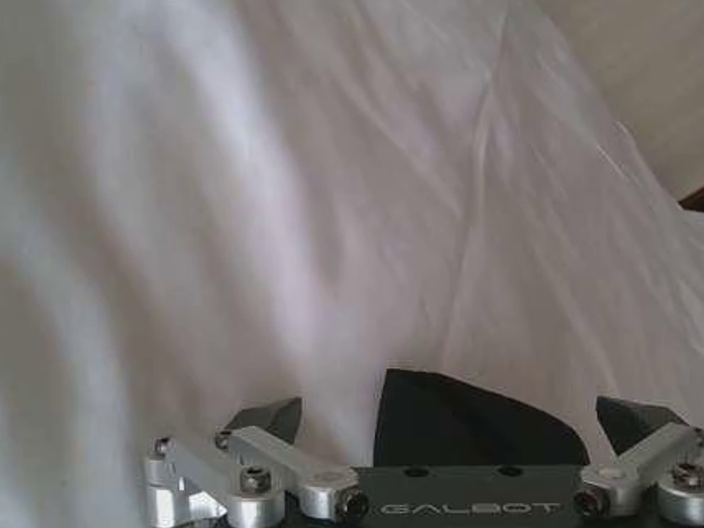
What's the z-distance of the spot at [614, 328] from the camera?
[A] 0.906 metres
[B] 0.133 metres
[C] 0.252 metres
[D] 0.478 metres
D
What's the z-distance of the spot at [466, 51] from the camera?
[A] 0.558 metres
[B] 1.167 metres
A
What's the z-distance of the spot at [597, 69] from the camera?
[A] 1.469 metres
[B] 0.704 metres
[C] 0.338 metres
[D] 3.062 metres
D
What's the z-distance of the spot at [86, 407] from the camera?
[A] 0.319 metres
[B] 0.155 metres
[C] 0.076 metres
B
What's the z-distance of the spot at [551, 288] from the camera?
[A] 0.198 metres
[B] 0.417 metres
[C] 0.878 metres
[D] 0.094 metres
B
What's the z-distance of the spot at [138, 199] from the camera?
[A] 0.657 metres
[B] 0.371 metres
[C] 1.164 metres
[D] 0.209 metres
D
